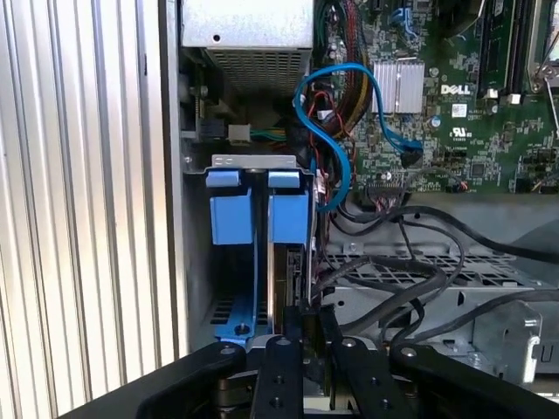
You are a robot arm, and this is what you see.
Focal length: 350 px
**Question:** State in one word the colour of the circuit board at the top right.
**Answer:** Green

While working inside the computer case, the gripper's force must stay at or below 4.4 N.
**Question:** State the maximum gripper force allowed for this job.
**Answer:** 4.4 N

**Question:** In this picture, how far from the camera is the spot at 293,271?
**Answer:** ~20 cm

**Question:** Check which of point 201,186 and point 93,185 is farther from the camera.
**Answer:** Point 93,185

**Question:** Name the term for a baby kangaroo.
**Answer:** A joey

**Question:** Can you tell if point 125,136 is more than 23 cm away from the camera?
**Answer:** Yes

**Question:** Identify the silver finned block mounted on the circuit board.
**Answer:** It is a heat sink.

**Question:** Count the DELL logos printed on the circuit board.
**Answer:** One logo

